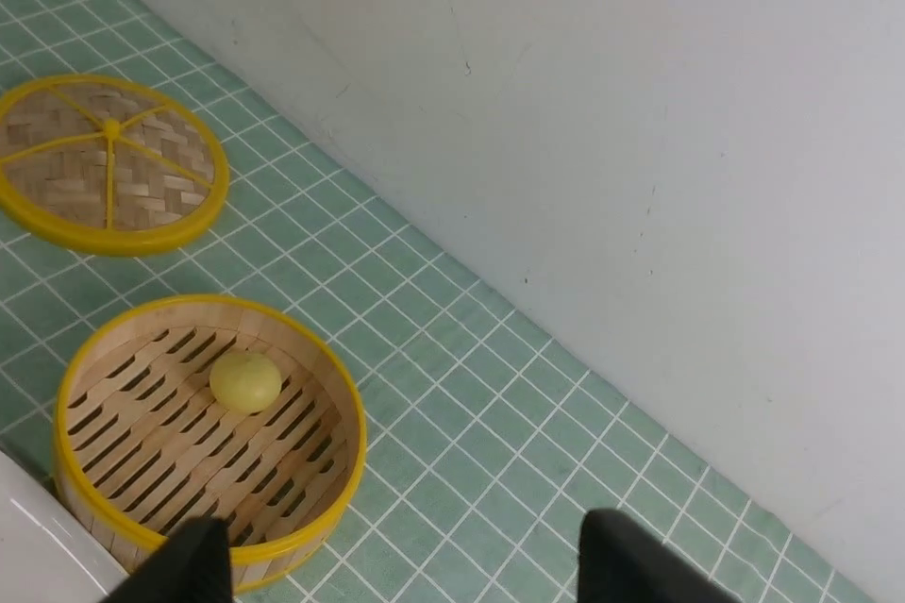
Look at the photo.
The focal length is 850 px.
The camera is 58.9 centimeters above the tabletop.
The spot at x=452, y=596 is 0.0 centimeters above the tabletop.
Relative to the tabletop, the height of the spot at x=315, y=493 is 3.7 centimeters.
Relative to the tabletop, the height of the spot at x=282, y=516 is 3.3 centimeters.
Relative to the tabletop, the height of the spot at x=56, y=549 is 1.9 centimeters.
